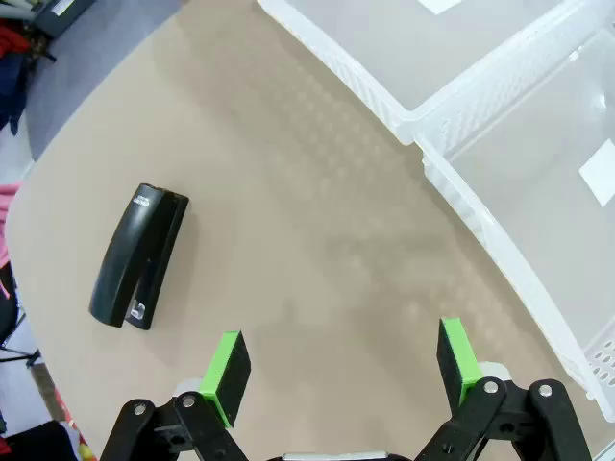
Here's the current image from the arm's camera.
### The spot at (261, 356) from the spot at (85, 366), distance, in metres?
0.206m.

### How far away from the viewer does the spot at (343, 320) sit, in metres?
0.241m.

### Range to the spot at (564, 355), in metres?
0.141m.

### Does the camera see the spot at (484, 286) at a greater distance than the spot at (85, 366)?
No.

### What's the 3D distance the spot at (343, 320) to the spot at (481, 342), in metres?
0.101m.

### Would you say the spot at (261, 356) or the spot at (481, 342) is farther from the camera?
The spot at (261, 356).

